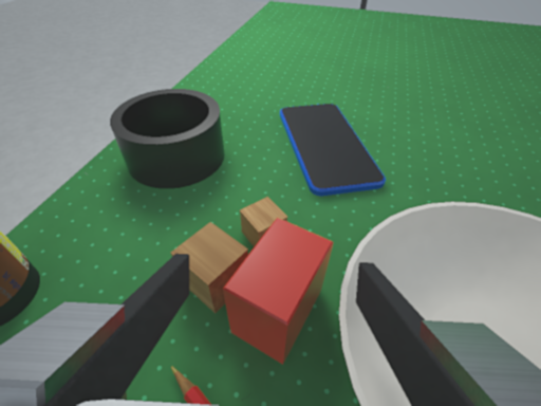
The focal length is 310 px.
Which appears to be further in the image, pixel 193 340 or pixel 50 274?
pixel 50 274

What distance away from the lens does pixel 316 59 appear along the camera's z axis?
48.9 cm

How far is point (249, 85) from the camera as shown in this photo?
1.395ft

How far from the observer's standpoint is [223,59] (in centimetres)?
48.5

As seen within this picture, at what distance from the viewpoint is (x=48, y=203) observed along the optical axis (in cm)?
26.6

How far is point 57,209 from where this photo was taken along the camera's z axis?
0.261 m

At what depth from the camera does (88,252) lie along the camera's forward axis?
0.232 m

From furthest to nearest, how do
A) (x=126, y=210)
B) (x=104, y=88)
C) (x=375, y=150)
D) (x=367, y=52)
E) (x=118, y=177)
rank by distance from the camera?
(x=104, y=88), (x=367, y=52), (x=375, y=150), (x=118, y=177), (x=126, y=210)

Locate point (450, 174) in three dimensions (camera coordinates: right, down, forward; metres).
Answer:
(0.171, -0.027, 0.298)

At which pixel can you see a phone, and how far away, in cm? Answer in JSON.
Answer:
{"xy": [330, 150], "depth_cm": 30.9}

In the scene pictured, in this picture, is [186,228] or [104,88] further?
[104,88]

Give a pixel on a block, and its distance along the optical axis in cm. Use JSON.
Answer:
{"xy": [277, 288], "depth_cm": 15.3}

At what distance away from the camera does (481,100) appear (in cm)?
40.1

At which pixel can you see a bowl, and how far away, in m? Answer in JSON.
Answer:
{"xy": [447, 282], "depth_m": 0.211}

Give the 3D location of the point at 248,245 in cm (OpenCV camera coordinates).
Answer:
(-1.6, 3.2, 23.8)

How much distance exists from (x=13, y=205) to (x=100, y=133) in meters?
0.655

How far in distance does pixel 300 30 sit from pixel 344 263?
0.512 meters

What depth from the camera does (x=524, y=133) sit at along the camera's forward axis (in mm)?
349

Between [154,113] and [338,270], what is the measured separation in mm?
231

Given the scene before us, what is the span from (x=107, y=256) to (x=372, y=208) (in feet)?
0.694
